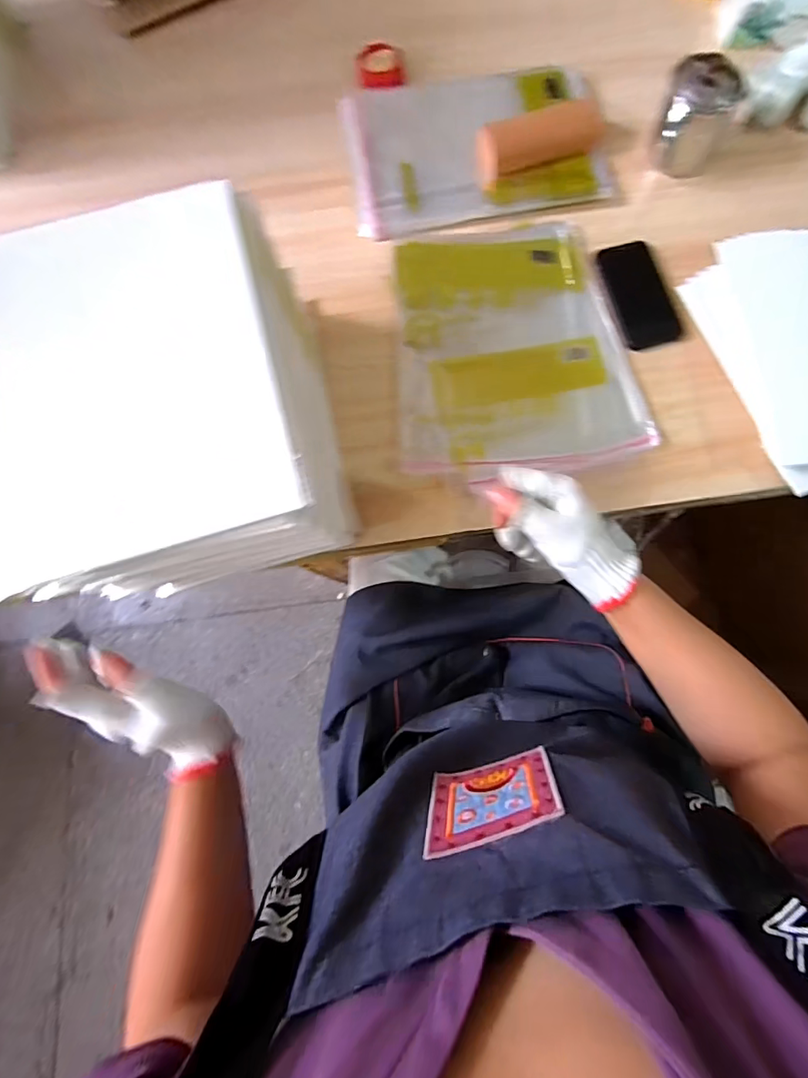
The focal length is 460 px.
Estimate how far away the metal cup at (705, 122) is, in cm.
59.5
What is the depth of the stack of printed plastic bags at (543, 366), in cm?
58.7
